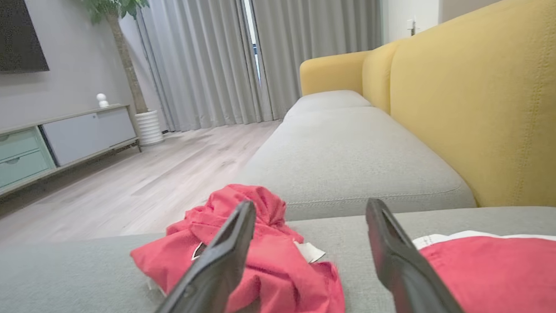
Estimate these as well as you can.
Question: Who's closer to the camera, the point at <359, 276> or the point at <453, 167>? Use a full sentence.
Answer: Of the point at <359, 276> and the point at <453, 167>, the shallower in depth is the point at <359, 276>.

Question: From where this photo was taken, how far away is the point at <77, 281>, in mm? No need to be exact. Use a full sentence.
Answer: The point at <77, 281> appears at a camera distance of 344 millimeters.

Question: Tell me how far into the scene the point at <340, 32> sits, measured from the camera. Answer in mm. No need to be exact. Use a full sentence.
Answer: Relative to the camera, the point at <340, 32> sits at a depth of 3279 millimeters.

